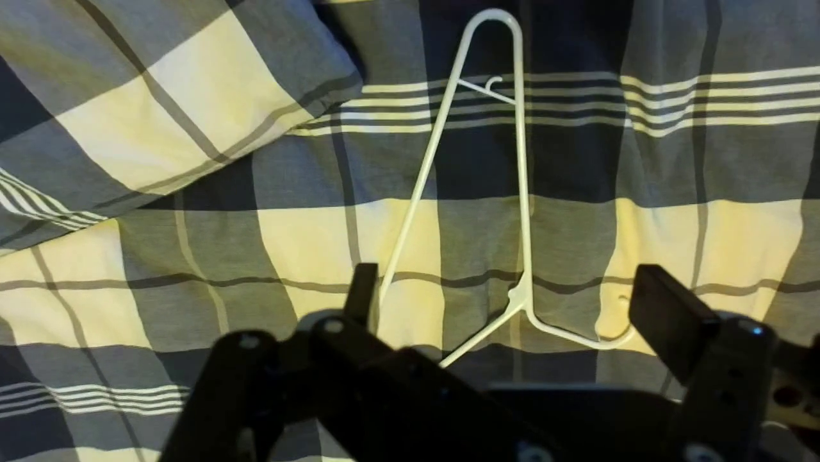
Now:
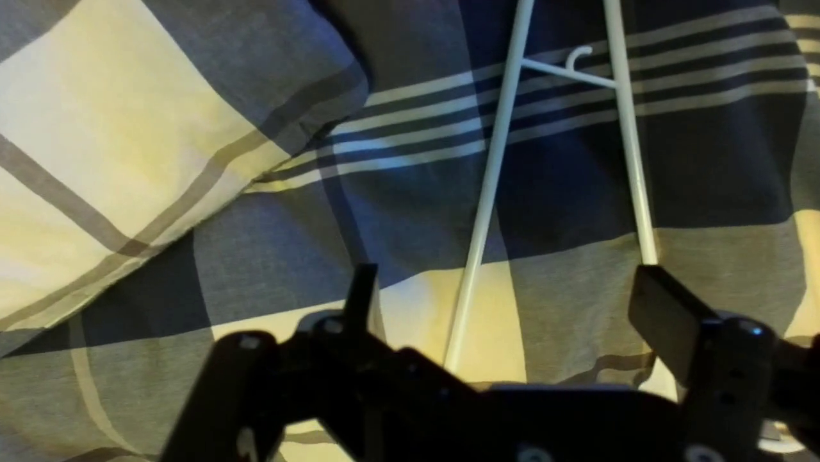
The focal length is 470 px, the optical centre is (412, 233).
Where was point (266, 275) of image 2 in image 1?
[292, 185]
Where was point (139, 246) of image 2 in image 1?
[224, 157]
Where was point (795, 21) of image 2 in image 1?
[627, 80]
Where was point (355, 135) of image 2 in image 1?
[354, 109]
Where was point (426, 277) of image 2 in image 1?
[387, 202]
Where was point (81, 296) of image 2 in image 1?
[186, 180]
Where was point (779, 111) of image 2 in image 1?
[608, 135]
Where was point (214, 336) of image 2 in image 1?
[258, 215]
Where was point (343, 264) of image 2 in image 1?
[338, 186]
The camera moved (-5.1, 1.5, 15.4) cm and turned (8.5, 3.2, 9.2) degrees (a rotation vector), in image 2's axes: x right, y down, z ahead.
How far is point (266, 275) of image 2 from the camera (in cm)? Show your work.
Same point in image 1: (292, 185)
Lens distortion: small
With the camera's turn undone = (292, 185) rotated by (-8.5, -3.2, -9.2) degrees = (263, 277)
Parallax in x = 263 - 266 = -3 px, too small to triangulate
Depth ≈ 23.2 cm
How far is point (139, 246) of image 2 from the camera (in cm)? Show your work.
Same point in image 1: (224, 157)
Lens distortion: small
With the camera's turn undone = (224, 157) rotated by (-8.5, -3.2, -9.2) degrees = (190, 260)
Parallax in x = 190 - 139 = 51 px
Pixels from centre = 190 - 412 = -222 px
Depth = (focal length · move right - pixels from centre · move ahead) / parallax = (470 · (-5.1) - (-222) · 15.4) / 51 = (-2397 - (-3418.8)) / 51 = 1021.8 / 51 = 20.0 cm
